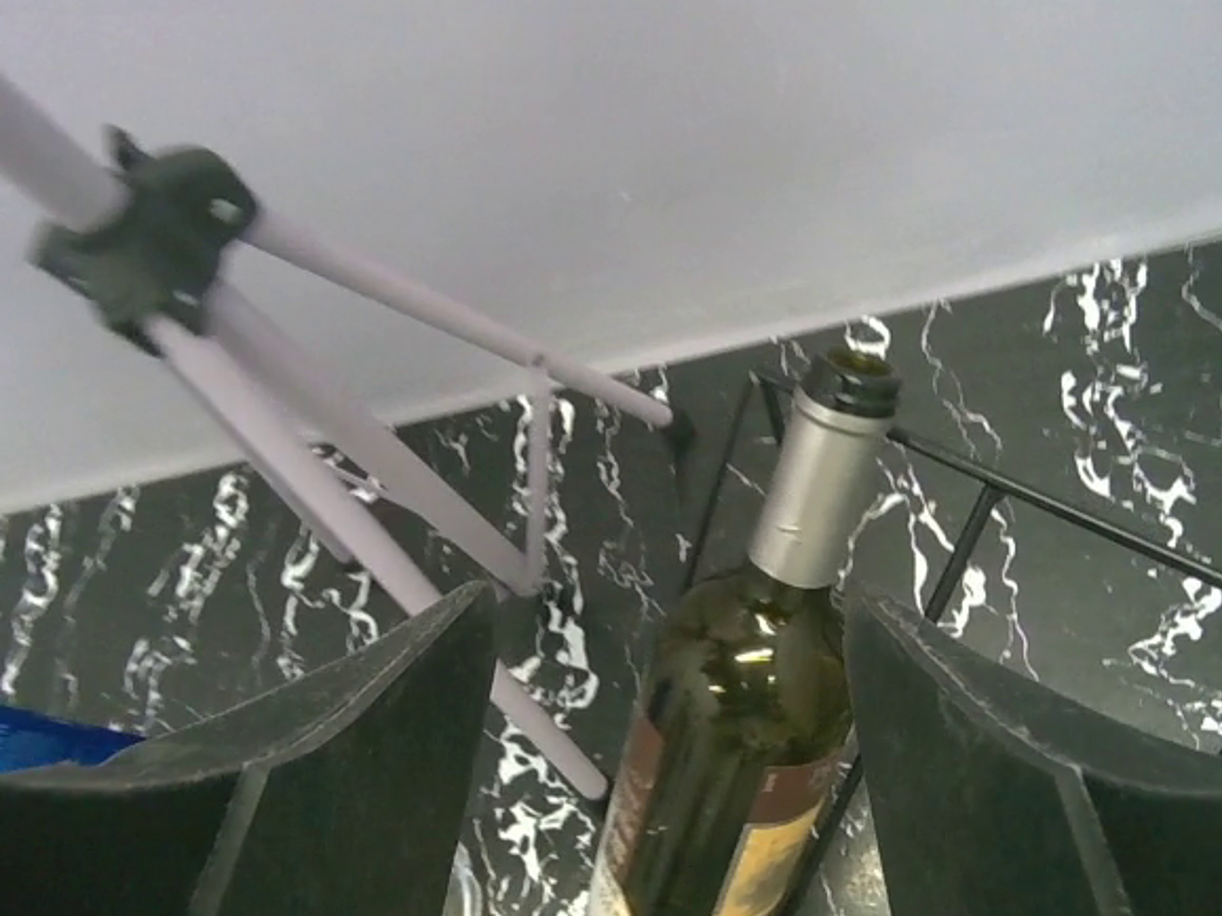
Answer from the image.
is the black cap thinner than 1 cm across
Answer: no
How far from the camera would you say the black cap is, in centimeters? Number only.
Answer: 22.1
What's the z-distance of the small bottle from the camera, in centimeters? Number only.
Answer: 25.6
